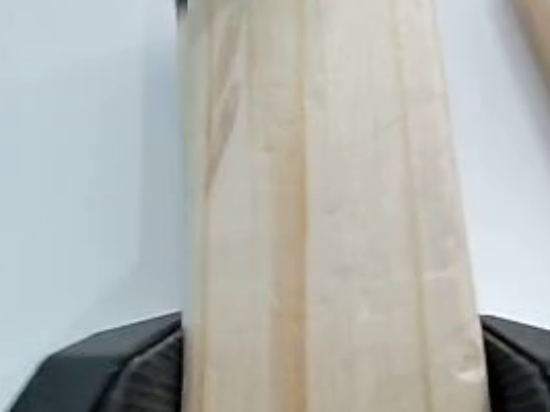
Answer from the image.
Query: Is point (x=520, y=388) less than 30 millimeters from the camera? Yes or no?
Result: no
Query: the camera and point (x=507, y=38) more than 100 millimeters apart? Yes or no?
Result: yes
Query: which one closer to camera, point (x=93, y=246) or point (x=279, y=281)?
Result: point (x=279, y=281)
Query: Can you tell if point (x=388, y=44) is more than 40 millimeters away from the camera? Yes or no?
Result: yes
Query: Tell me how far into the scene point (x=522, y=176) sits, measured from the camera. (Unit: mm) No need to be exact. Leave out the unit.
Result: 161
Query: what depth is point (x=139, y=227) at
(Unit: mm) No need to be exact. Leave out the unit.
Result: 169
